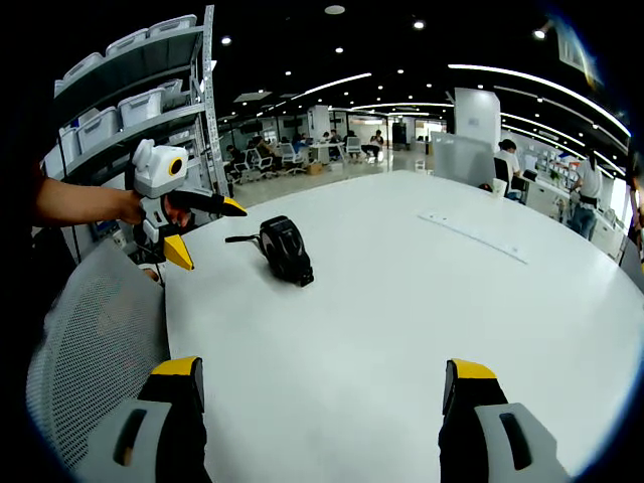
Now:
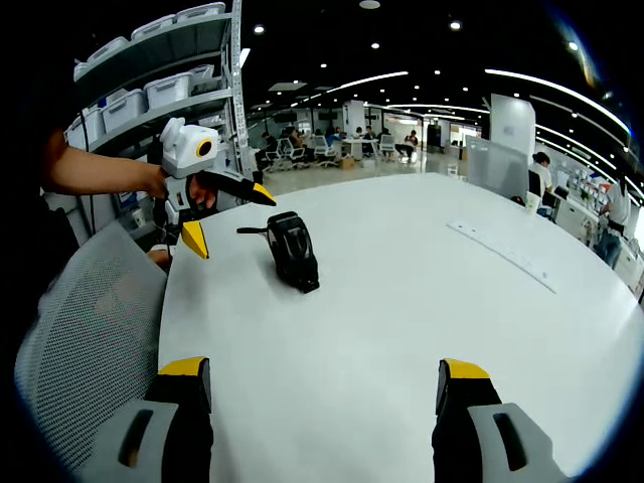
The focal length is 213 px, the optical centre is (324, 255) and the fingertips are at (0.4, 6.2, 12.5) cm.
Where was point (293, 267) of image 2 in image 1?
[289, 263]
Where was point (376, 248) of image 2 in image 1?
[358, 243]
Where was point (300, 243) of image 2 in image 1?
[294, 241]
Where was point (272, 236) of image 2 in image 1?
[266, 239]
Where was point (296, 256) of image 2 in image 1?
[291, 253]
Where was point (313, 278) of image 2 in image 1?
[308, 273]
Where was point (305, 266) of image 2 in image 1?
[299, 262]
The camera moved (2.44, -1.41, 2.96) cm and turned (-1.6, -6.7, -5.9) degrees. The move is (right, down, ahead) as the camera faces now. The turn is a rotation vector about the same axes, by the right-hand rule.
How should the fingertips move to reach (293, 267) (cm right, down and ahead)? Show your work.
Match in image 1: (289, 263)
Lens distortion: small
With the camera's turn undone = (289, 263) rotated by (1.6, 6.7, 5.9) degrees = (314, 255)
Disparity in x = 314 - 293 = 21 px
Pixels from centre = 314 - 324 = -10 px
Depth = (focal length * move right - pixels from centre * move ahead) / disparity = (213 * 2.44 - (-10) * 2.96) / 21 = (519.72 - (-29.6)) / 21 = 549.32 / 21 = 26.2 cm
Right of the camera = (x - centre x) * depth / focal length = (293 - 324) * 26.2 / 213 = -3.8 cm
Down from the camera = (y - centre y) * depth / focal length = (267 - 255) * 26.2 / 213 = 1.5 cm
Offset = (right, down, depth) - fingertips = (-3.8, 1.5, 26.2) - (0.4, 6.2, 12.5) = (-4.2, -4.7, 13.7) cm
Would closing now pinch that exact spot? no
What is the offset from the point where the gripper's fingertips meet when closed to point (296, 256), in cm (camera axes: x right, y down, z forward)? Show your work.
Match in image 1: (291, 253)
Lens distortion: small
With the camera's turn undone = (291, 253) rotated by (1.6, 6.7, 5.9) degrees = (317, 245)
Disparity in x = 317 - 296 = 21 px
Pixels from centre = 317 - 324 = -7 px
Depth = (focal length * move right - pixels from centre * move ahead) / disparity = (213 * 2.44 - (-7) * 2.96) / 21 = (519.72 - (-20.72)) / 21 = 540.44 / 21 = 25.7 cm
Right of the camera: about -3.5 cm
Down from the camera: about 0.0 cm
Offset = (right, down, depth) - fingertips = (-3.5, 0.0, 25.7) - (0.4, 6.2, 12.5) = (-3.9, -6.2, 13.2) cm
Would closing now pinch that exact spot? no
